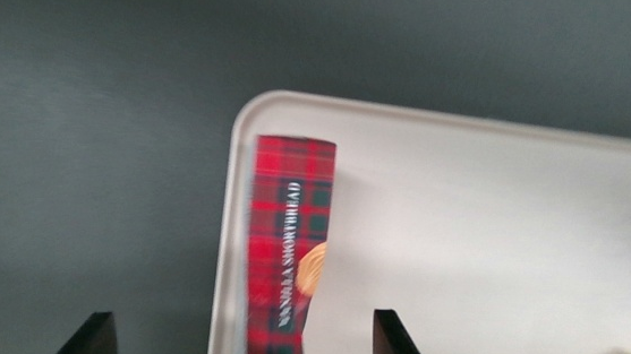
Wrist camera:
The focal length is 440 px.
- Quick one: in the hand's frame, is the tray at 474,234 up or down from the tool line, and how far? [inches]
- 0.9in down.
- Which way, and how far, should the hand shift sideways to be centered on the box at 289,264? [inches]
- 0.8in to the right.
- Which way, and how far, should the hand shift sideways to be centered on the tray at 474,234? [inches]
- 6.5in to the right.
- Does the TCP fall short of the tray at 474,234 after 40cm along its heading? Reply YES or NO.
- NO.
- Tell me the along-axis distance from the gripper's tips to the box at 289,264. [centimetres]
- About 5.1cm.
